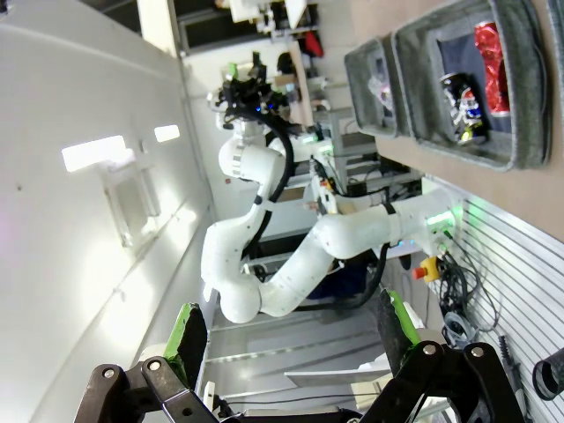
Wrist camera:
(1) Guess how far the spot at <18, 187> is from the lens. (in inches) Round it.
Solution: 57 inches.
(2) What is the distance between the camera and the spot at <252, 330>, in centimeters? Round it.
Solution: 407 centimeters.
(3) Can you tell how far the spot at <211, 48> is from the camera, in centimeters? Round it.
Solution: 491 centimeters.
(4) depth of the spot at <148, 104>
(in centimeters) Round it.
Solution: 361 centimeters.
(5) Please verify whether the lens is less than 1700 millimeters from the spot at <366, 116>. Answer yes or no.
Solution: Yes.
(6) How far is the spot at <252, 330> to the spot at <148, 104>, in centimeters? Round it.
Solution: 318 centimeters.
